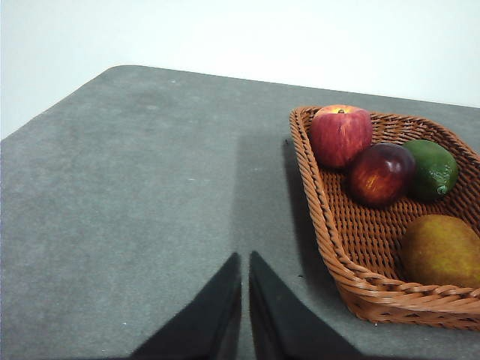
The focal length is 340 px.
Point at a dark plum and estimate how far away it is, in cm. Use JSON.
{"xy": [379, 175], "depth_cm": 31.9}
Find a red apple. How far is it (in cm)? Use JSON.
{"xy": [341, 135], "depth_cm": 36.1}
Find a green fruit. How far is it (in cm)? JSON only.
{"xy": [431, 169], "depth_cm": 33.9}
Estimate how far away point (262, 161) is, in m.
0.42
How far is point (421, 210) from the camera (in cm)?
35.3
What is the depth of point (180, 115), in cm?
51.3
